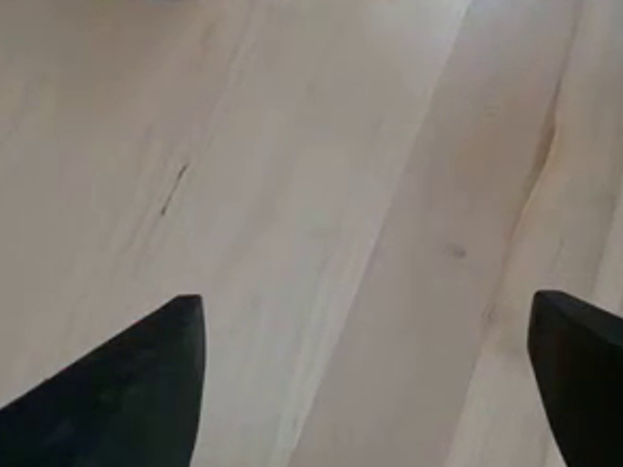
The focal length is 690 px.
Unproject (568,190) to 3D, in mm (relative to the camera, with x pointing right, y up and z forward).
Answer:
(103, 17, 281)

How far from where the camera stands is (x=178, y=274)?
0.240m

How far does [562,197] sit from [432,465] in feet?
0.389

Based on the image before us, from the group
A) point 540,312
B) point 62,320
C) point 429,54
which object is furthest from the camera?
point 429,54

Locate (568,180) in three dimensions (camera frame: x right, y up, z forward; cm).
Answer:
(10.3, 2.2, 28.3)

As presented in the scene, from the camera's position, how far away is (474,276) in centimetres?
25.9

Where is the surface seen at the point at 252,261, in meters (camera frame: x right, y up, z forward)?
(-0.021, -0.010, 0.246)

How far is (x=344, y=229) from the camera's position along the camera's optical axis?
257mm

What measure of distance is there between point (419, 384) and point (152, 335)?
16.6 centimetres

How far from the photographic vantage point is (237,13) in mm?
284

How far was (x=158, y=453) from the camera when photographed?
0.278ft

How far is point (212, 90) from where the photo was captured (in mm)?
268

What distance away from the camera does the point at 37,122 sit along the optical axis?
25.1 cm

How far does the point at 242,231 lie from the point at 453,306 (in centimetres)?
8.1

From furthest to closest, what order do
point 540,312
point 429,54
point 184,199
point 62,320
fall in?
1. point 429,54
2. point 184,199
3. point 62,320
4. point 540,312

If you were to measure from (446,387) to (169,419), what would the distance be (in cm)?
16.9

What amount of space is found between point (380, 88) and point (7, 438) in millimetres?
238

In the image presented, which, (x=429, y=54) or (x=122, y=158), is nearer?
(x=122, y=158)

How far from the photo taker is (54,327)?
0.226 meters

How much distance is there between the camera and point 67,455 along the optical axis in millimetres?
62

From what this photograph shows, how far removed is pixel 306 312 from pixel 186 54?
112 mm

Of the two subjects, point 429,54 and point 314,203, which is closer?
point 314,203
